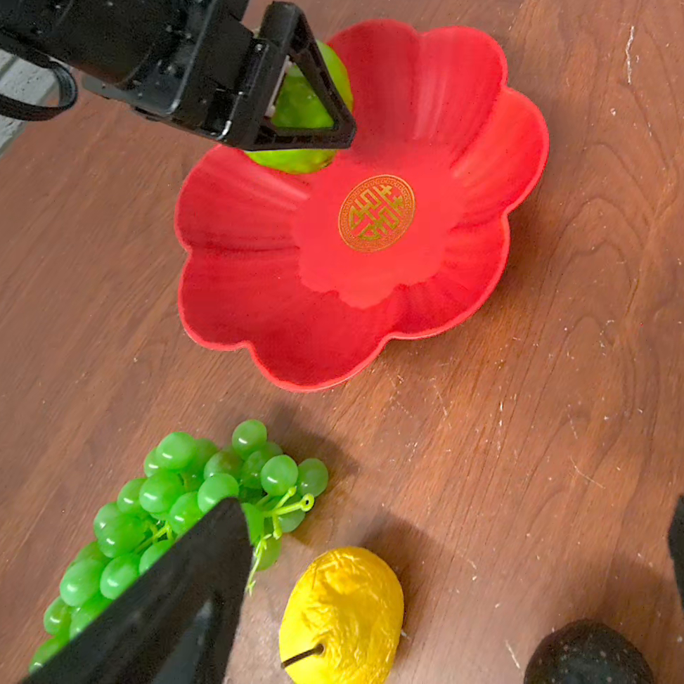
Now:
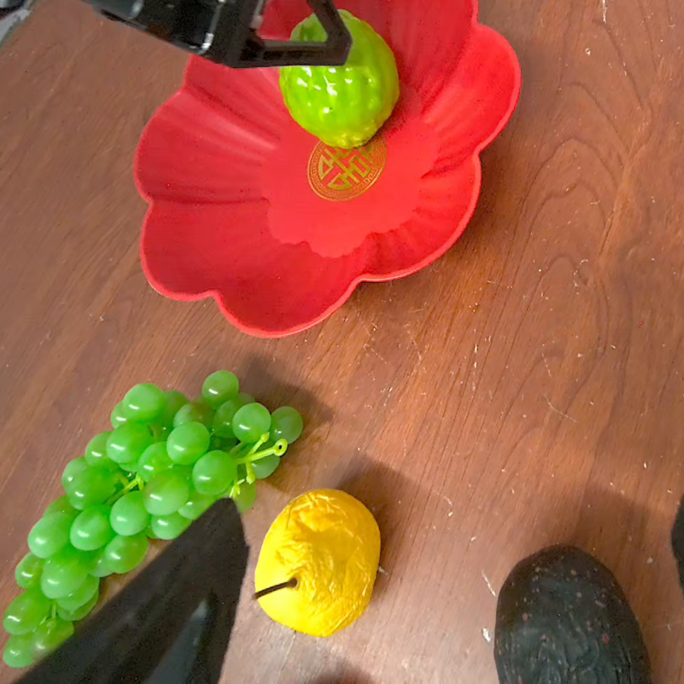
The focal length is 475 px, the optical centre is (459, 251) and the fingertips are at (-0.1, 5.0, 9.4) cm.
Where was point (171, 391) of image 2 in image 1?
[202, 439]
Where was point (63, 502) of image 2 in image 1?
[94, 548]
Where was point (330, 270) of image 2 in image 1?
[359, 322]
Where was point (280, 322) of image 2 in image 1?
[309, 375]
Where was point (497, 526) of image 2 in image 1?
[521, 593]
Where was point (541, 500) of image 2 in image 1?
[567, 569]
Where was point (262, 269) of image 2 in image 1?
[293, 319]
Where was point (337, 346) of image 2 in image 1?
[363, 398]
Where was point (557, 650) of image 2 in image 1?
out of view
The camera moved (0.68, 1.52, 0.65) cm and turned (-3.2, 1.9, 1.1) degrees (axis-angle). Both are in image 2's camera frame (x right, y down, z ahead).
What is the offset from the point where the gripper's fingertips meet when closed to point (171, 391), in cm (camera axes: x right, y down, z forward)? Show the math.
In image 1: (202, 439)
Lens distortion: small, but non-square pixels can throw off triangulation
Estimated depth ~ 26.3 cm
Right of the camera ~ -15.9 cm
Down from the camera ~ 7.3 cm
From the fingertips = (right, down, depth) - fingertips = (-15.9, 7.3, 26.3) - (-0.1, 5.0, 9.4) = (-15.8, 2.3, 16.9) cm
Between the fingers? no
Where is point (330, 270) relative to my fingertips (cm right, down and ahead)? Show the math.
In image 1: (359, 322)
Lens distortion: small, but non-square pixels can throw off triangulation
Estimated depth ~ 29.9 cm
Right of the camera = (x - centre x) * depth / focal length = (330 - 459) * 29.9 / 475 = -8.1 cm
Down from the camera = (y - centre y) * depth / focal length = (270 - 251) * 29.9 / 475 = 1.2 cm
From the fingertips = (right, down, depth) - fingertips = (-8.1, 1.2, 29.9) - (-0.1, 5.0, 9.4) = (-8.0, -3.8, 20.5) cm
Between the fingers? no
